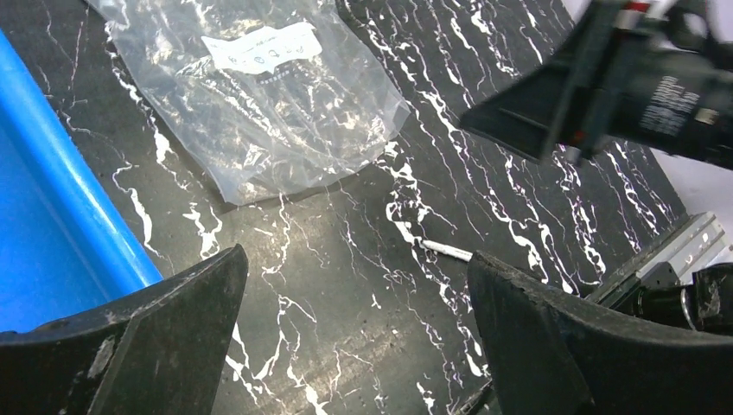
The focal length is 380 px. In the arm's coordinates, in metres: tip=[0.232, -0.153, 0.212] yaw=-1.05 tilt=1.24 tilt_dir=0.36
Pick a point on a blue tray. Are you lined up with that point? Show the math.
Blue tray: pixel (74, 261)
Where the gripper would land if lowered vertically: (263, 302)
Error right in the image ≈ -0.144 m
Error up in the image ≈ 0.024 m
Image right, in the arm's axes = (cos(yaw), sin(yaw)) = (cos(-1.05), sin(-1.05)) = (0.498, -0.867)
Image up, in the arm's axes = (-sin(yaw), cos(yaw)) = (0.867, 0.498)
Move = error right × image right + error up × image up = -0.144 × (0.498, -0.867) + 0.024 × (0.867, 0.498) = (-0.051, 0.137) m
Target = tip + move = (0.232, -0.153) + (-0.051, 0.137) = (0.181, -0.016) m
Distance to move = √((-0.051)² + 0.137²) = 0.146 m
Lined up (within 0.02 m)? 0.146 ≥ 0.02, so no
